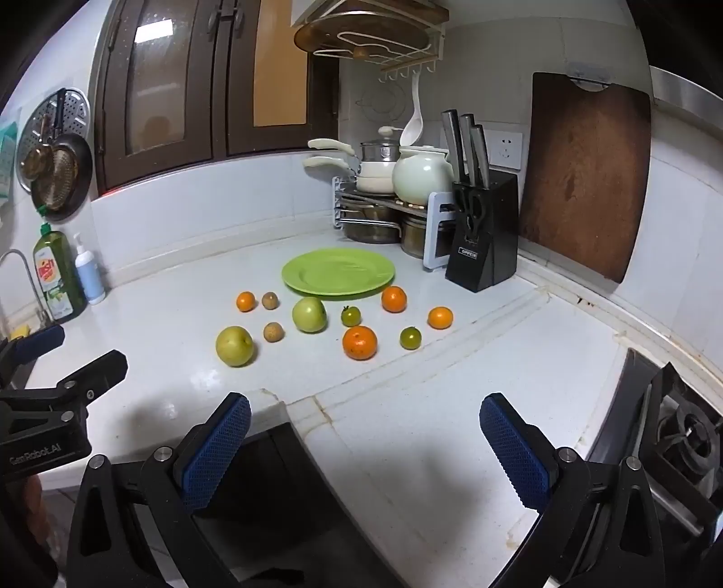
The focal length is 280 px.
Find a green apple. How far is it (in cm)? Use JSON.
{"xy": [310, 313], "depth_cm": 36.8}
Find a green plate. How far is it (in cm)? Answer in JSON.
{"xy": [322, 272], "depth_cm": 55.7}
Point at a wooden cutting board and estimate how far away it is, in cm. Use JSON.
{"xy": [576, 164], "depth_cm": 36.1}
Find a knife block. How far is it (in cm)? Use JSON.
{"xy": [483, 258], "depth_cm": 47.1}
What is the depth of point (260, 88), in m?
0.577
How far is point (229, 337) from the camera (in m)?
0.306
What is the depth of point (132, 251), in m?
0.534
